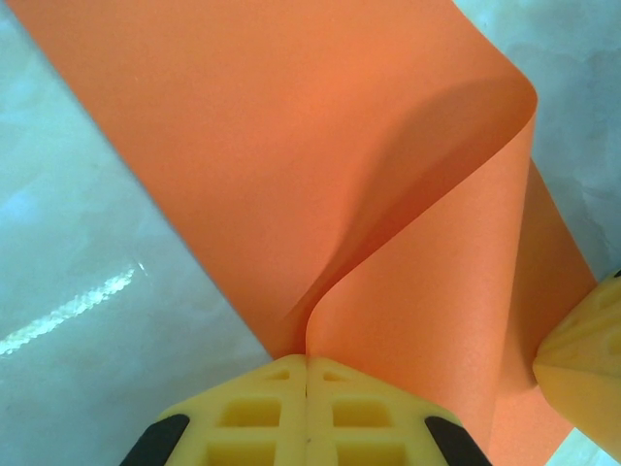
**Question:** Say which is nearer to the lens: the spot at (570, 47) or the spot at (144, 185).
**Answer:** the spot at (144, 185)

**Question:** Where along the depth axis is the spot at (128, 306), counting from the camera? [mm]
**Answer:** approx. 85 millimetres

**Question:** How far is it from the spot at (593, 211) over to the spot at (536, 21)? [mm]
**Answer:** approx. 62 millimetres

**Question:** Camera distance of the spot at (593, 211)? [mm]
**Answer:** approx. 123 millimetres

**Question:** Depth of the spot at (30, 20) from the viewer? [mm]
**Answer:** approx. 78 millimetres

